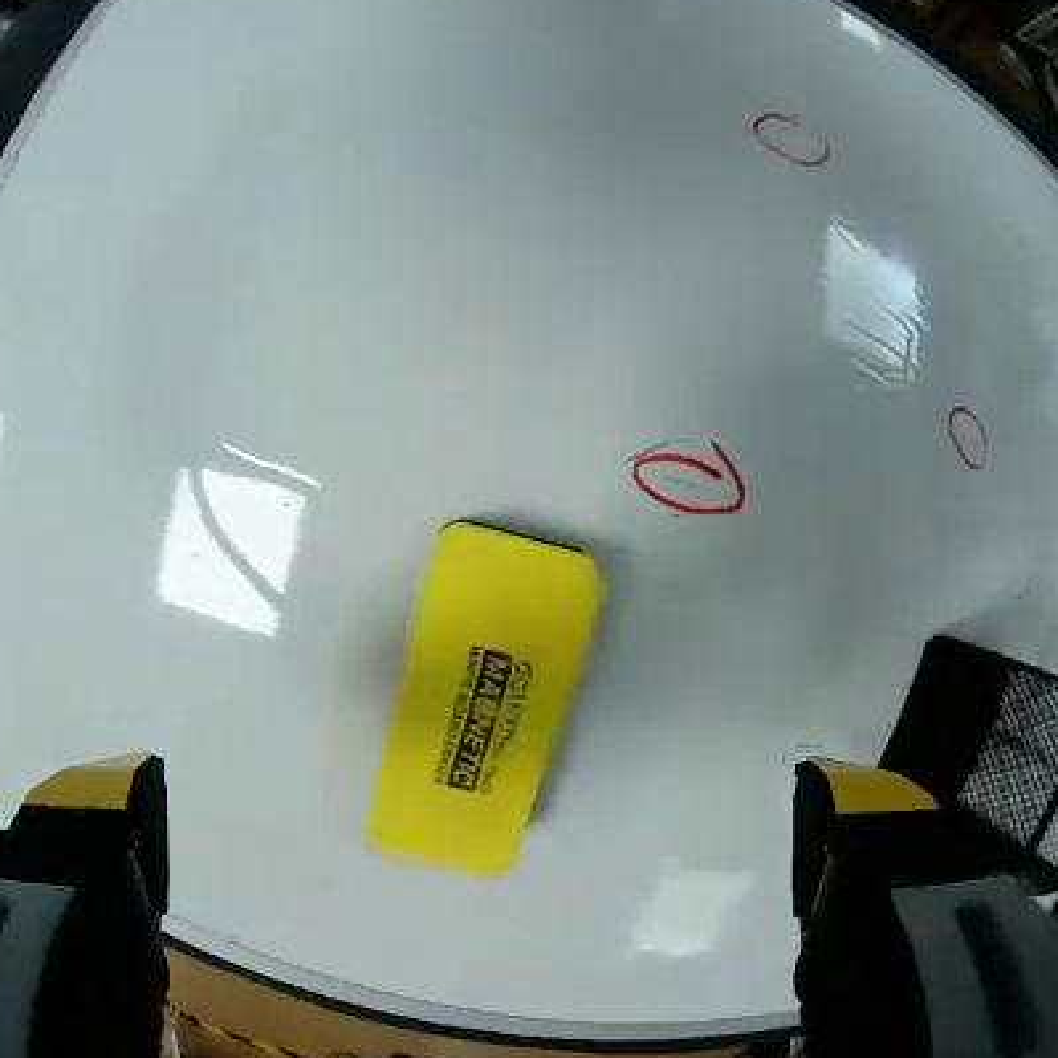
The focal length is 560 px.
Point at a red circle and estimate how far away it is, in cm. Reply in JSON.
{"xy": [759, 128], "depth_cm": 16.7}
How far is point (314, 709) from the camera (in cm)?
18.1
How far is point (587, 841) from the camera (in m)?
0.18
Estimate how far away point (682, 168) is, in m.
0.17
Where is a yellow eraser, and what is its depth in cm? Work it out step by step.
Pixel: (499, 635)
Edges: (402, 681), (562, 721)
Apparent size = sqrt((562 - 402)**2 + (721 - 681)**2) = 165 px
True size ~ 4.7 cm
Distance from the camera = focal length * true size / apparent size = 560 * 4.7 / 165 = 16.0 cm
